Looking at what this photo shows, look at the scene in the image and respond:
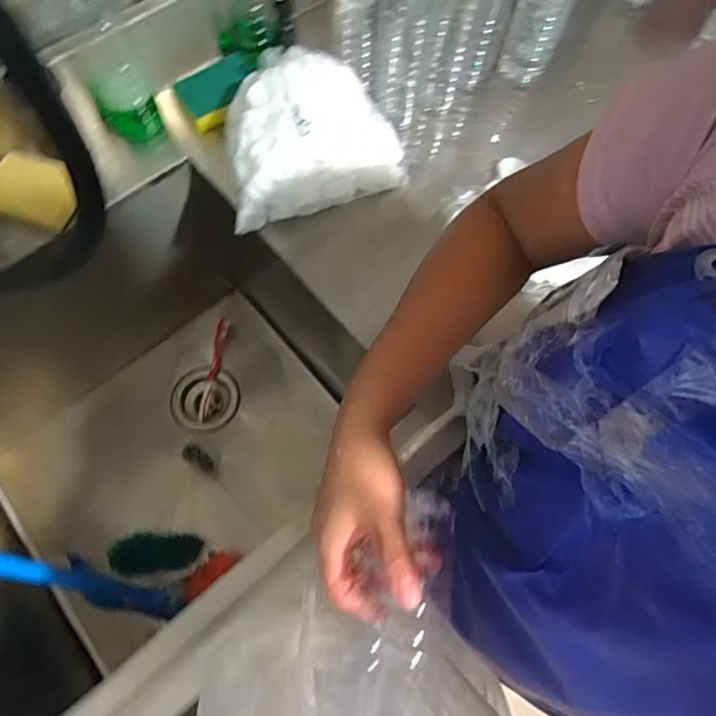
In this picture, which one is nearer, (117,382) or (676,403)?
(676,403)

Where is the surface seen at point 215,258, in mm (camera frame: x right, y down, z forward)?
(-256, -179, 912)

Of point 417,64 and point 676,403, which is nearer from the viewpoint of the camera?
point 676,403

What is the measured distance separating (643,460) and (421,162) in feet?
1.673

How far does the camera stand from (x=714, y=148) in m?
0.235

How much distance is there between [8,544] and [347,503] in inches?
27.10

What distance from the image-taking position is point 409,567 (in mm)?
316

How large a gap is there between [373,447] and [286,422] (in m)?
0.613

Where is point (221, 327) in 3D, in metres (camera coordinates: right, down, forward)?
(-0.244, -0.056, 0.919)

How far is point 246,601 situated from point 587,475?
0.340 m

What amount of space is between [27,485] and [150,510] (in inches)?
8.34

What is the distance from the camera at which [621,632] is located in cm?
25.6

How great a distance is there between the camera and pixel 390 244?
2.035ft

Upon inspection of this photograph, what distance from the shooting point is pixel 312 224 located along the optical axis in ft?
1.971

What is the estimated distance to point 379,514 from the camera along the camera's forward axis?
0.327 m

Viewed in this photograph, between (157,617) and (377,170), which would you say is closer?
(377,170)

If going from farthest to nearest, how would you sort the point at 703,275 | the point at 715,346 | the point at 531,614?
the point at 531,614, the point at 703,275, the point at 715,346

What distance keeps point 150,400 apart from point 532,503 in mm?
777

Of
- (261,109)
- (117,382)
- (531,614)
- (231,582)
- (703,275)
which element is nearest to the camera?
(703,275)

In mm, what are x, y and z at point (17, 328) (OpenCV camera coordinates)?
(-529, -47, 793)

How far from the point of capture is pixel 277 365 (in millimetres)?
958

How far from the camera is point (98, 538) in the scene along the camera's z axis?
3.100ft

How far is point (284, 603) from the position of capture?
0.473 m
